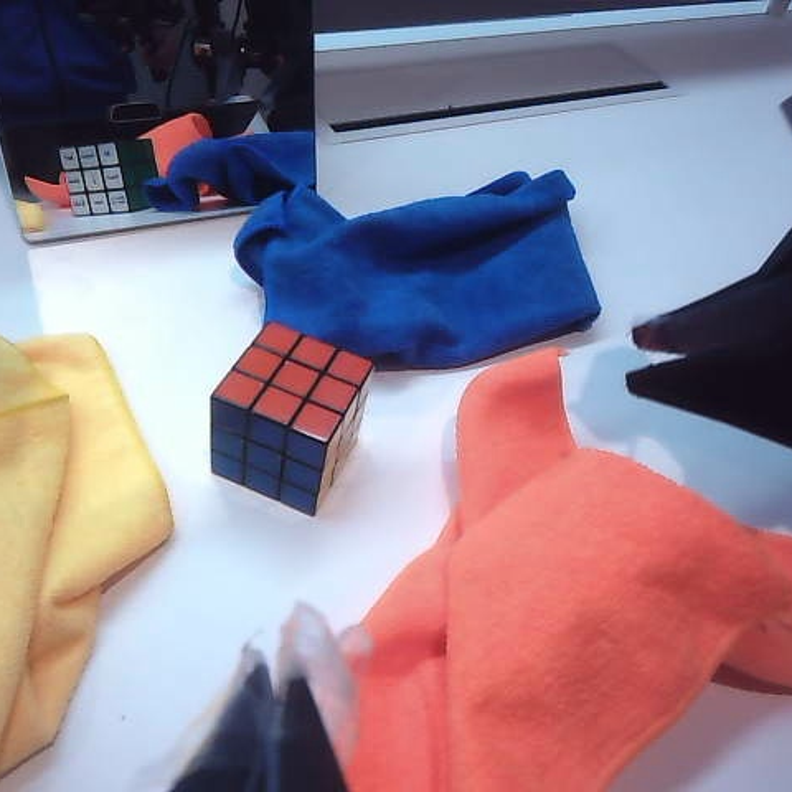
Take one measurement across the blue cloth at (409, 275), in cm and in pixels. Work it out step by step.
Actual size ≈ 20.9 cm
Opposite edges: (260, 286), (583, 263)
Size in pixels = √((583 - 260)² + (286 - 263)²) = 324 px
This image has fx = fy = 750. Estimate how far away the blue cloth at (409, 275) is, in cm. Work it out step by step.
Depth = focal length × actual size / size in pixels = 750 × 20.9 / 324 = 48.4 cm
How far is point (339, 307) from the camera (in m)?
0.413
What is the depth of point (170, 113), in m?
0.467
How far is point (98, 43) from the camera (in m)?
0.431
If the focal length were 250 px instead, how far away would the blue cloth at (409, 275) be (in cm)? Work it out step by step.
Depth = focal length × actual size / size in pixels = 250 × 20.9 / 324 = 16.1 cm
